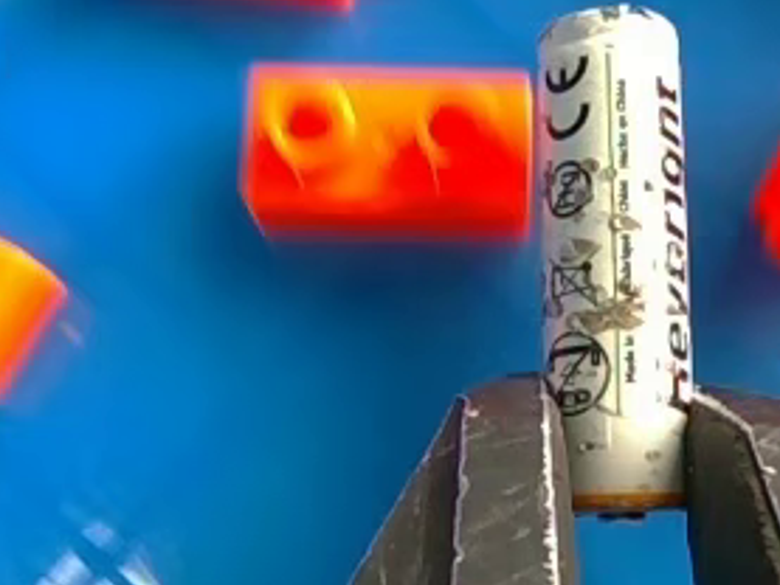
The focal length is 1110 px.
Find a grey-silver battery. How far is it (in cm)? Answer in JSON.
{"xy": [609, 237], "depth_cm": 10.2}
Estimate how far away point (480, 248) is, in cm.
12.5
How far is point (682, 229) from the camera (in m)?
0.106
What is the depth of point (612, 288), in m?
0.101
